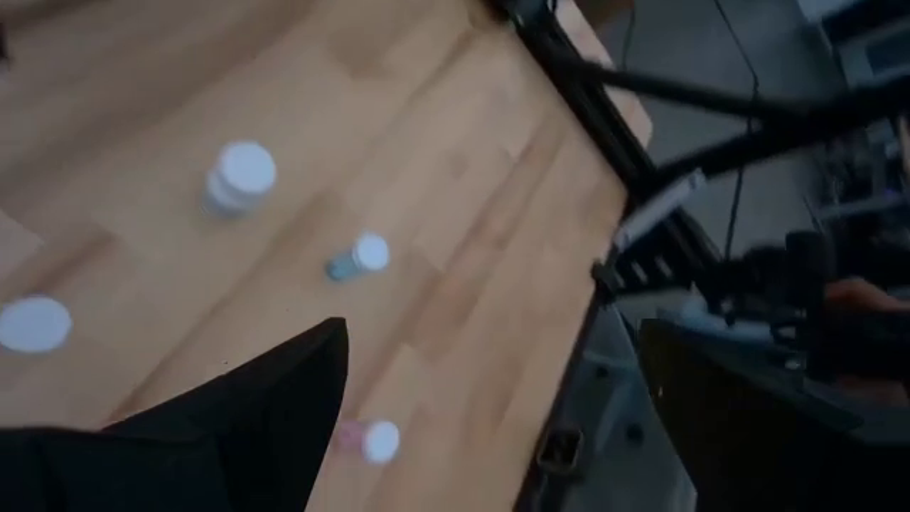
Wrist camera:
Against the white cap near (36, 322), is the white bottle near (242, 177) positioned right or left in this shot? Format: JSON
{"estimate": "right"}
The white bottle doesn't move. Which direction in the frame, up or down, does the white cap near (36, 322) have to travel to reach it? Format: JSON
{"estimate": "up"}
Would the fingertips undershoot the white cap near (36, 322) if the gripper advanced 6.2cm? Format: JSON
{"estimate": true}
